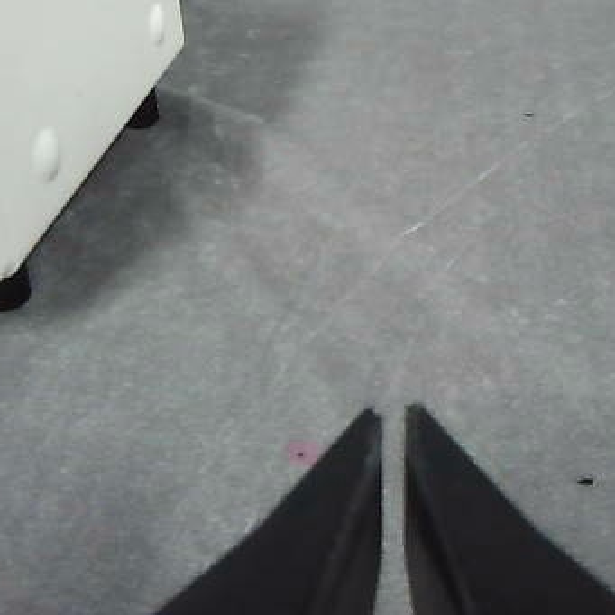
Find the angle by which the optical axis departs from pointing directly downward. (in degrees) ~49°
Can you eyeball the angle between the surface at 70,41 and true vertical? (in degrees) ~1°
